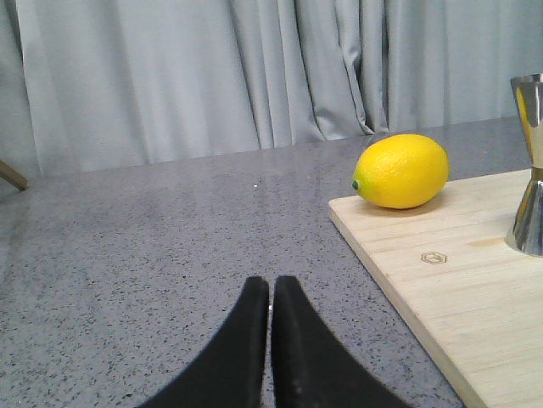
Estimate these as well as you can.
Q1. How far is the jigger from me, looking through this camera?
A1. 11.3 in

Q2. I'm curious how wide the lemon is.
A2. 3.2 in

Q3. Estimate the camera's range to the lemon.
A3. 13.6 in

